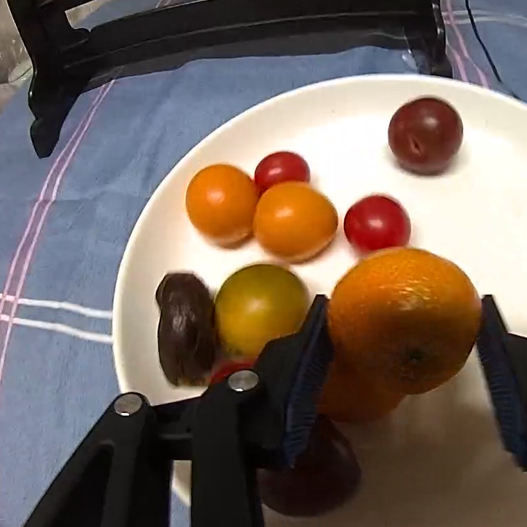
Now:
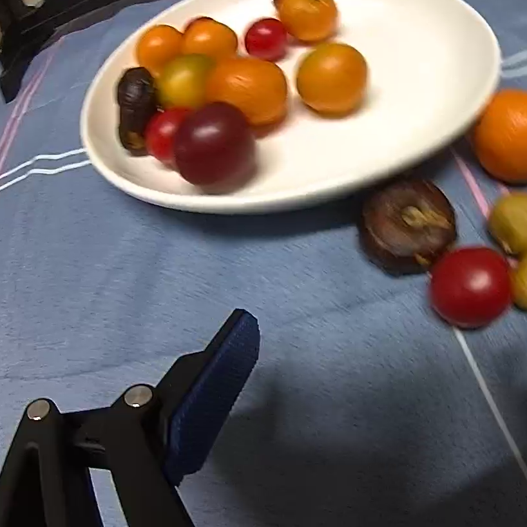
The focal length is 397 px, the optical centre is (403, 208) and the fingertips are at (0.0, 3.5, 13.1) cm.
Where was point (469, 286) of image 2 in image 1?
out of view
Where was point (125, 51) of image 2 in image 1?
[179, 182]
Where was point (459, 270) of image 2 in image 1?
out of view
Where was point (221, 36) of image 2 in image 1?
[312, 214]
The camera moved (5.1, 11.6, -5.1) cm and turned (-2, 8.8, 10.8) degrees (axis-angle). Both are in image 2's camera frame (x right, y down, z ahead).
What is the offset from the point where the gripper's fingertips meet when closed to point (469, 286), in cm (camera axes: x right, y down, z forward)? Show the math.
Same point in image 1: out of view, so can't triangulate
Depth: about 13.5 cm
Right of the camera = (x - centre x) * depth / focal length = (469 - 403) * 13.5 / 397 = 2.2 cm
Down from the camera = (y - centre y) * depth / focal length = (286 - 208) * 13.5 / 397 = 2.7 cm
Offset = (right, down, depth) - fingertips = (2.2, 2.7, 13.5) - (0.0, 3.5, 13.1) = (2.2, -0.8, 0.4) cm
Between the fingers? maybe
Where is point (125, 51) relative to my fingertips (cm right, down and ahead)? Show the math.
Same point in image 1: (179, 182)
Lens distortion: too large to triangulate
Depth: about 21.0 cm
Right of the camera: about -19.3 cm
Down from the camera: about -11.0 cm
Offset = (right, down, depth) - fingertips = (-19.3, -11.0, 21.0) - (0.0, 3.5, 13.1) = (-19.3, -14.5, 7.9) cm
Between the fingers? no
